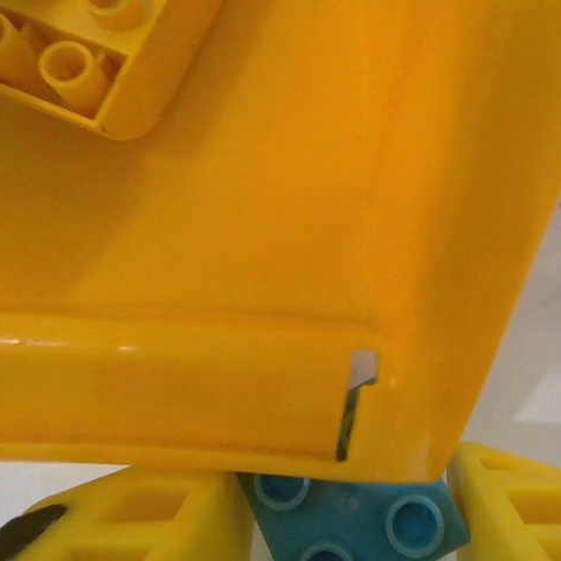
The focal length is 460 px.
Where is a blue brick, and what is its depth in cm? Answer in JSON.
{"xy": [310, 519], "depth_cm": 7.6}
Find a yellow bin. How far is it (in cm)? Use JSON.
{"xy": [344, 187], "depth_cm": 10.4}
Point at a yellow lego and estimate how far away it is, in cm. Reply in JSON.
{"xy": [102, 64], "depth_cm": 9.0}
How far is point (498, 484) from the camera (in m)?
0.070
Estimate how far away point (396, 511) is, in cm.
7.4
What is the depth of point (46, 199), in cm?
10.3
